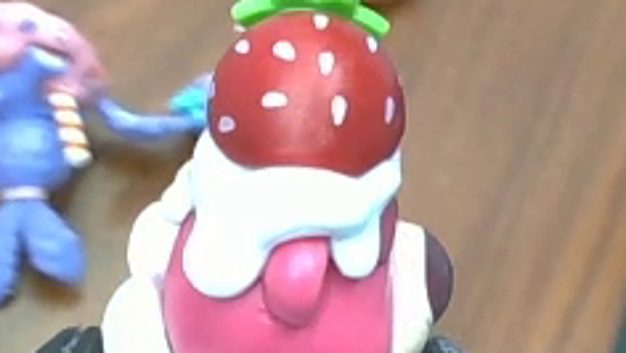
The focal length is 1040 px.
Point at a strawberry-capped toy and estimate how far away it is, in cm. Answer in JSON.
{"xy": [274, 314], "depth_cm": 10.7}
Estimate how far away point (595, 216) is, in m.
0.42
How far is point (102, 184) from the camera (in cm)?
38.0
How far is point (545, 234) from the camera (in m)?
0.41
